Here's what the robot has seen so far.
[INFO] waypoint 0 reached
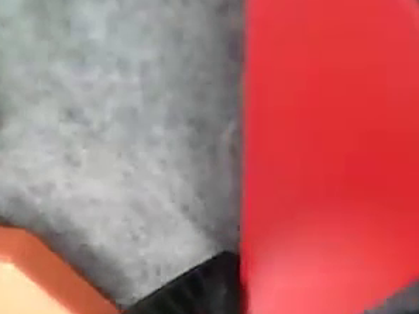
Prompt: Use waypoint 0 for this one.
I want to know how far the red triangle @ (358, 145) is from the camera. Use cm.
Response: 9.4 cm

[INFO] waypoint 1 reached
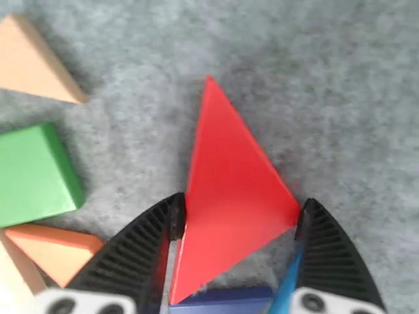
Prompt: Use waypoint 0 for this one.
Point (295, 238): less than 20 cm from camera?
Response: yes

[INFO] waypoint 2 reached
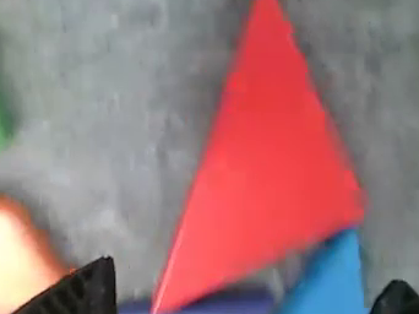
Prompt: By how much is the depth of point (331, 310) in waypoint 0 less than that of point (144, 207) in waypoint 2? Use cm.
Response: 4.5 cm

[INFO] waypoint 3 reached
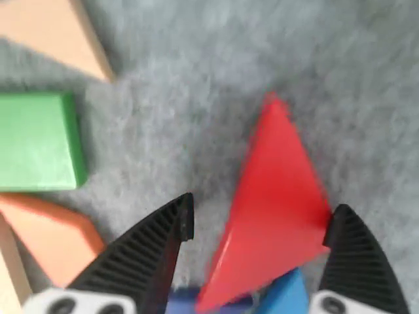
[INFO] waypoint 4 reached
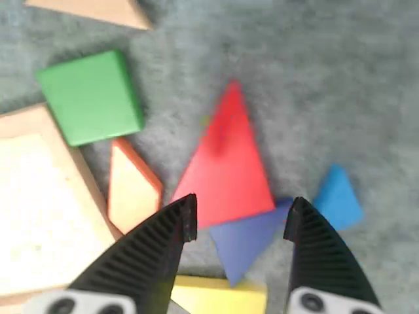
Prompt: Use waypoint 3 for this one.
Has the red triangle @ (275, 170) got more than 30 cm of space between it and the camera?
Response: no

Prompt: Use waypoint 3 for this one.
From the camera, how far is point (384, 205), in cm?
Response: 11.4 cm

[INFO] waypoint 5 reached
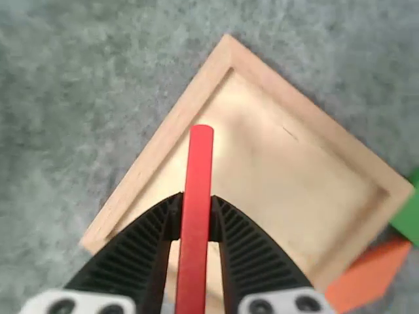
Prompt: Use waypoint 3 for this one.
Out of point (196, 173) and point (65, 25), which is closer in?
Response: point (65, 25)

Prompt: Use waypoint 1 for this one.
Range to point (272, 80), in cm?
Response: 10.1 cm

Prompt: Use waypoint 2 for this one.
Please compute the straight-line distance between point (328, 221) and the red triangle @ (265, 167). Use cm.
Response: 2.4 cm

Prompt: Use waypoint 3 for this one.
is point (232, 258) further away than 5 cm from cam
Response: yes

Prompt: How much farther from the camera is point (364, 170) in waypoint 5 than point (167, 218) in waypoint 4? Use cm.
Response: 4.9 cm

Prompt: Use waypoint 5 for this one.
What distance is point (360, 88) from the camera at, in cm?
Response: 15.3 cm

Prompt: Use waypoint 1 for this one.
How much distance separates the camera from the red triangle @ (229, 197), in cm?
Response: 11.0 cm

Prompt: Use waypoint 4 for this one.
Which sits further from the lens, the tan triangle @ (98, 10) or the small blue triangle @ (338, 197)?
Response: the small blue triangle

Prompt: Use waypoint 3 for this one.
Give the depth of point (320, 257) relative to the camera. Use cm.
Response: 13.0 cm

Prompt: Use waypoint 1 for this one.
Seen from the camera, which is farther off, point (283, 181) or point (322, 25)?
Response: point (283, 181)

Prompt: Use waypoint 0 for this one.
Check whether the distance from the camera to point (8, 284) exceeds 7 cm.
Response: yes

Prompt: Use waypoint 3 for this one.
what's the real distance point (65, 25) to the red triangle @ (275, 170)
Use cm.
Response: 8.2 cm

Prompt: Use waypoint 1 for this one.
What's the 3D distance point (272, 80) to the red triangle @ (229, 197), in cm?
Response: 4.4 cm

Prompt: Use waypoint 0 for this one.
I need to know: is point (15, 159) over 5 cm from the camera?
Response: yes

